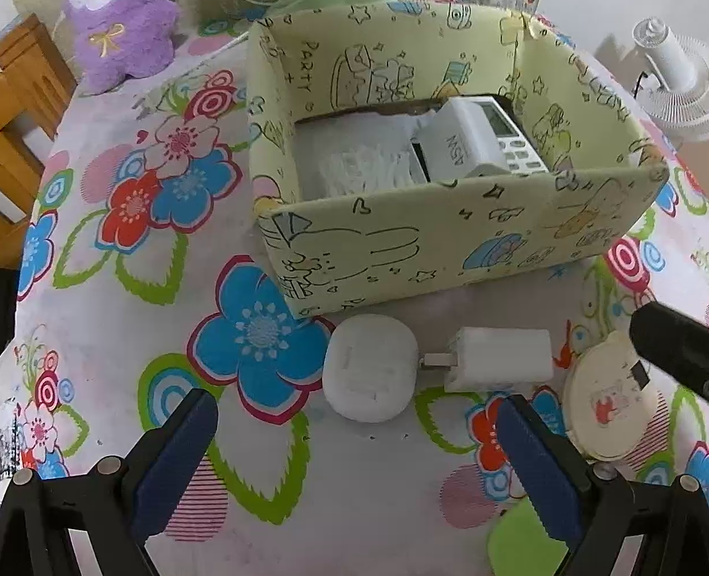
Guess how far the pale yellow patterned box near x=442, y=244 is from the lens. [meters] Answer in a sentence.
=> From the lens, the pale yellow patterned box near x=442, y=244 is about 0.133 m away.
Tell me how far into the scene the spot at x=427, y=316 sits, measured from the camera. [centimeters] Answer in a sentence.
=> The spot at x=427, y=316 is at a depth of 19.1 cm.
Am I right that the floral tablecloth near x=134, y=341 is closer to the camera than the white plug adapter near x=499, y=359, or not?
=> No
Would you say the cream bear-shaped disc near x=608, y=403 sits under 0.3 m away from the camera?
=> Yes
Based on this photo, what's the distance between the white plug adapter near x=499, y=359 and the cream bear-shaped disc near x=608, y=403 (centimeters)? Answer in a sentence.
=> Between the white plug adapter near x=499, y=359 and the cream bear-shaped disc near x=608, y=403, the distance is 9.5 cm.
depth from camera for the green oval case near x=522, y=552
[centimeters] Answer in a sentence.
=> The distance from the camera to the green oval case near x=522, y=552 is 13.3 cm.
